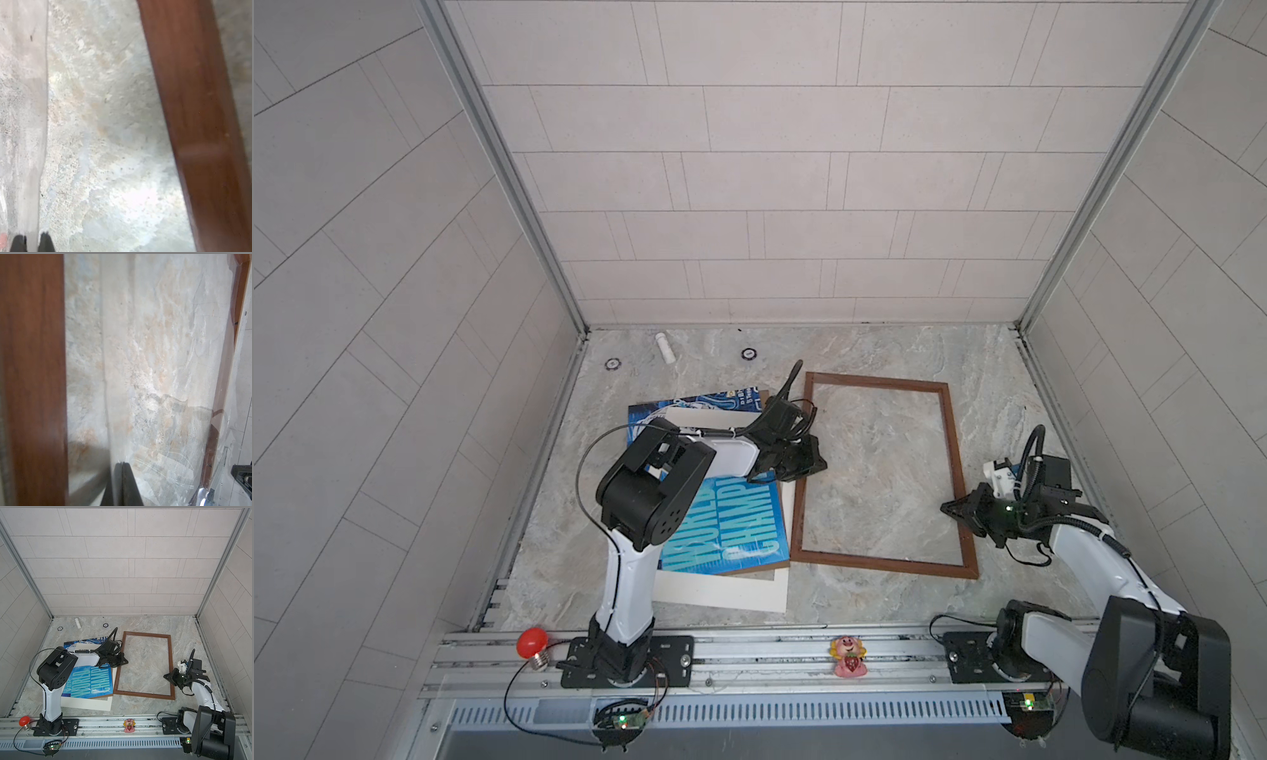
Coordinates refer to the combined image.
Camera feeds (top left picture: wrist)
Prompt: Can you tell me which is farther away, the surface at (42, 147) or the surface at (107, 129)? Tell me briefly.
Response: The surface at (42, 147), by depth.

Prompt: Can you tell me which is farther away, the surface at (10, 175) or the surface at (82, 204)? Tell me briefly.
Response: The surface at (10, 175), by depth.

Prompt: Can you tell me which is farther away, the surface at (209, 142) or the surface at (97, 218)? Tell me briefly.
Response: The surface at (97, 218), by depth.

